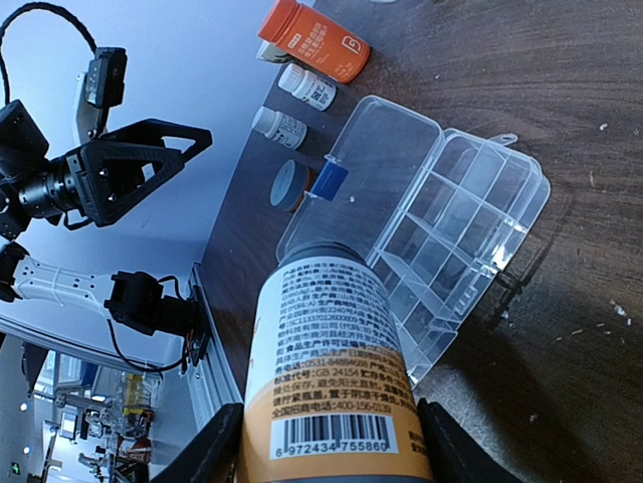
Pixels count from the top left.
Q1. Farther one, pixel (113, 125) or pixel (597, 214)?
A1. pixel (113, 125)

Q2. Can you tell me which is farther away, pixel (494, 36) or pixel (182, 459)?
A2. pixel (494, 36)

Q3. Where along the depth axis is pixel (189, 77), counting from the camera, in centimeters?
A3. 63.9

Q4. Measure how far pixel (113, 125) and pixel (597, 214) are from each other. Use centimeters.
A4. 77.2

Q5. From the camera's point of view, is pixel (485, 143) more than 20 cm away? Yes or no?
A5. no

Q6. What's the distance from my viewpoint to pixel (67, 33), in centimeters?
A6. 48.7

